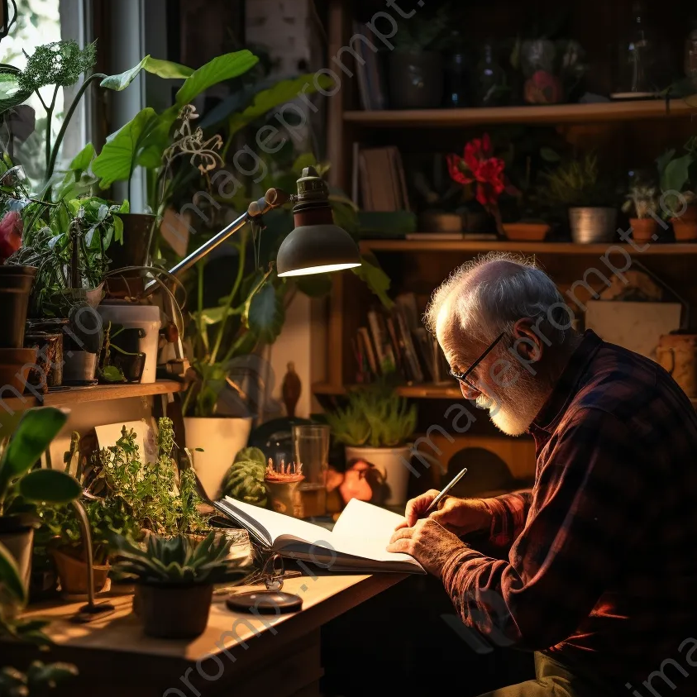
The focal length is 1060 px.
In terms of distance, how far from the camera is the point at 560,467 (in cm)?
166

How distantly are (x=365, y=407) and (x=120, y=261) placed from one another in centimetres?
105

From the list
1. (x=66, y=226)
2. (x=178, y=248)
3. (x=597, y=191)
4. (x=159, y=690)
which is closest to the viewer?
(x=159, y=690)

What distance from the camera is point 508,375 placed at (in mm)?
1927

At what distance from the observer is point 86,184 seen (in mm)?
2234

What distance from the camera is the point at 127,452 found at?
1.92m

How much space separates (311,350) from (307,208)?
120cm

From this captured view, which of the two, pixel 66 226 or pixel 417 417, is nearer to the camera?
pixel 66 226

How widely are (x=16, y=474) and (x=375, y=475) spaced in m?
1.62

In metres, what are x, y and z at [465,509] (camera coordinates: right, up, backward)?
(0.24, -0.32, -2.13)

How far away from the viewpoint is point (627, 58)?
124 inches

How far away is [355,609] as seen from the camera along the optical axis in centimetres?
278

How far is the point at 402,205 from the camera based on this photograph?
3.27m

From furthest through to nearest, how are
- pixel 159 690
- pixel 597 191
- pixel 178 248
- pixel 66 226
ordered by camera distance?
pixel 597 191
pixel 178 248
pixel 66 226
pixel 159 690

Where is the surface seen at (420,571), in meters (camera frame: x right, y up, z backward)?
(0.13, -0.40, -1.93)

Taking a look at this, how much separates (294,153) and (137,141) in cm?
88

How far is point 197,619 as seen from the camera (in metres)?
1.50

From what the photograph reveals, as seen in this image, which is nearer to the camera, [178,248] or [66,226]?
[66,226]

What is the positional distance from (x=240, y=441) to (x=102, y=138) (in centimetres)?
88

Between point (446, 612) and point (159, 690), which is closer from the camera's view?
point (159, 690)

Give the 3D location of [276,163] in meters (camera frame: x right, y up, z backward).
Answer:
(-0.21, 0.53, -3.03)

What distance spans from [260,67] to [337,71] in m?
0.25

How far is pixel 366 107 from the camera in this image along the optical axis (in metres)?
3.25
